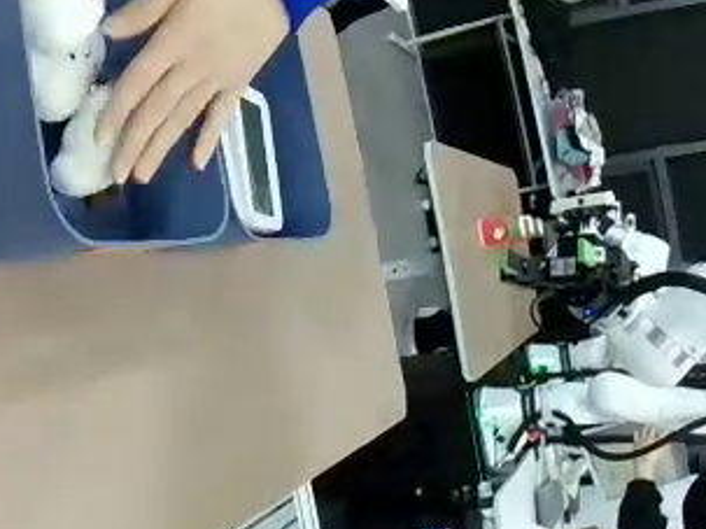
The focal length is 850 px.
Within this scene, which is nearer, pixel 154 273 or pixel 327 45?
pixel 154 273

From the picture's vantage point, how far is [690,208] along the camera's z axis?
14.003 ft

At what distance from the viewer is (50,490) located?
0.510m

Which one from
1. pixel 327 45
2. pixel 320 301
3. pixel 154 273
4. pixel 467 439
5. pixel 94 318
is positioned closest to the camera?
pixel 94 318

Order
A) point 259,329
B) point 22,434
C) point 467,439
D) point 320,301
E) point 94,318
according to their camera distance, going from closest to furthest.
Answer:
point 22,434 → point 94,318 → point 259,329 → point 320,301 → point 467,439

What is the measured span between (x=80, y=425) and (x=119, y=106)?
0.218 m

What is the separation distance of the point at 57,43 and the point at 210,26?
0.098 meters

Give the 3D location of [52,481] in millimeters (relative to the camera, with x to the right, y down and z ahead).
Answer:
(-196, 138, 514)

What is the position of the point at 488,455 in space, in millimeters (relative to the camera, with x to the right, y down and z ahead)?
(341, 473, 2063)

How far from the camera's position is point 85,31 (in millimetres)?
510

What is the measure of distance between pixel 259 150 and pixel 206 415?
240mm

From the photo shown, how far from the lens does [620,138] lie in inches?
170.97

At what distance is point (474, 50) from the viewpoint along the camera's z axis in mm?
4958

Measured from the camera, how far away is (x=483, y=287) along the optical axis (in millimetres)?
2232

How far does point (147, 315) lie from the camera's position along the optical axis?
65.4 cm

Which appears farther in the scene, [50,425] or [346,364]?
[346,364]

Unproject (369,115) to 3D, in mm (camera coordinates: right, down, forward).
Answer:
(82, -743, 4166)

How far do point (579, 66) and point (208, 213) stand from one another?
4.097 m

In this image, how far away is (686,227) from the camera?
14.106ft

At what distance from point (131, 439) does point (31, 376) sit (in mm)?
110

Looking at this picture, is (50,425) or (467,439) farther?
(467,439)

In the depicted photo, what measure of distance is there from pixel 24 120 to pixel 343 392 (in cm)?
61.7

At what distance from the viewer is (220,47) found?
53.2cm
